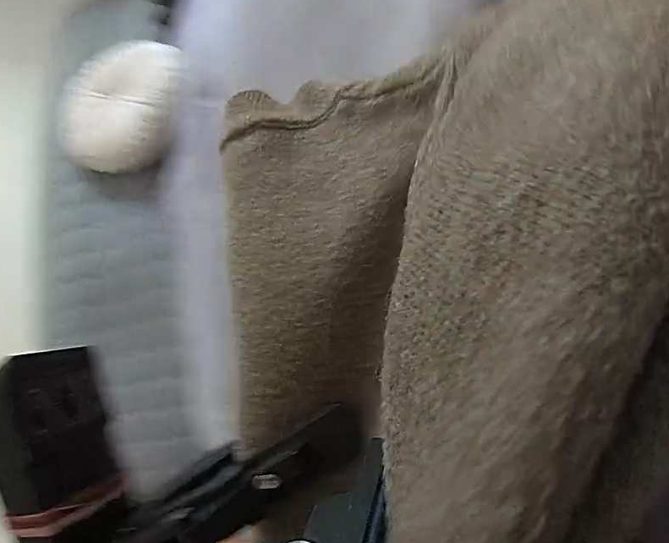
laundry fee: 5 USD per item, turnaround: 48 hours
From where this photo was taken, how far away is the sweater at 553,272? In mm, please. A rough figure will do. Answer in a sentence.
Looking through the camera, the sweater at 553,272 is about 61 millimeters away.
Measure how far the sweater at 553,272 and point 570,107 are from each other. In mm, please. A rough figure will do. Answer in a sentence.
The real-world distance between the sweater at 553,272 and point 570,107 is approximately 23 millimeters.
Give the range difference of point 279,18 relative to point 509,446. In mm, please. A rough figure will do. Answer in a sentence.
Measured from the camera, point 279,18 sits behind point 509,446 by 386 millimeters.
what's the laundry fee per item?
The laundry fee is 5 USD per item.
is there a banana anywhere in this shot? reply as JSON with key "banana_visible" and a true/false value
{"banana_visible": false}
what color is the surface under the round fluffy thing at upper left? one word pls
Gray
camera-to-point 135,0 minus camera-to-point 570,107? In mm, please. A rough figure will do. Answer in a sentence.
Taking point 570,107 as the reference, point 135,0 is farther away by 1297 millimeters.
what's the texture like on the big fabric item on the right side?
It has a fuzzy, knit-like texture.
